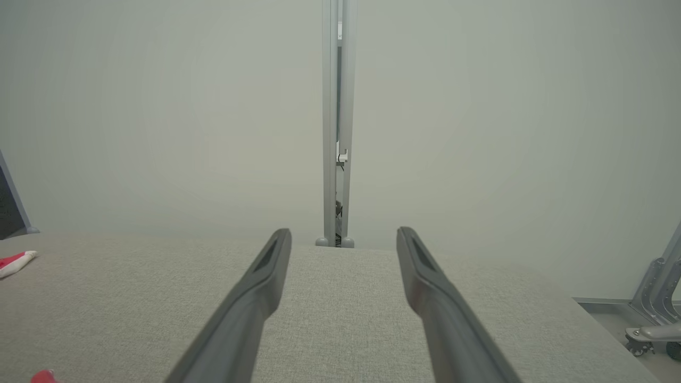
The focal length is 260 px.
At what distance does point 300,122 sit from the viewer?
67.0cm

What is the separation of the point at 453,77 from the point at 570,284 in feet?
2.366

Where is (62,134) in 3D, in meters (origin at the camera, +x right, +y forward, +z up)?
(-0.774, 0.705, 0.218)

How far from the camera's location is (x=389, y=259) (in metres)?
0.441

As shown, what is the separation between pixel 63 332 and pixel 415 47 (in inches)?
30.02

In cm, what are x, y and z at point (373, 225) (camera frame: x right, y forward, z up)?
(9.8, 76.7, -3.8)

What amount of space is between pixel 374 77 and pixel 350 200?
31.6cm

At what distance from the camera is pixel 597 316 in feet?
2.628

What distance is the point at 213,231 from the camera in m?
0.791

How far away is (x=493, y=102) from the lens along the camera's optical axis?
2.047 feet

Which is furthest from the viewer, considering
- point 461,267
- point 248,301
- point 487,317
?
point 461,267

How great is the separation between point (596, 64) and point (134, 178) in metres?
1.217

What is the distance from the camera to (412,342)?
10.53 inches

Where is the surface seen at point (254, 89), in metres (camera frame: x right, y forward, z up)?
(-0.210, 0.647, 0.304)

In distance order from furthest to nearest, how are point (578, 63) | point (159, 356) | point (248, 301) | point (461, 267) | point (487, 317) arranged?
point (578, 63) > point (461, 267) > point (487, 317) > point (159, 356) > point (248, 301)

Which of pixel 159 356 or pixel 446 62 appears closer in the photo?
pixel 159 356

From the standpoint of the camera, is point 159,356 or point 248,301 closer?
point 248,301

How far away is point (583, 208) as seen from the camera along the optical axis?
0.697 metres

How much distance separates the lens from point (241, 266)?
39.3cm

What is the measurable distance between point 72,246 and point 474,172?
87.8 centimetres

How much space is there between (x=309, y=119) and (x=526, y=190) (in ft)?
1.982

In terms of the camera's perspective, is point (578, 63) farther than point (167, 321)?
Yes

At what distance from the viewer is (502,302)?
0.338 m
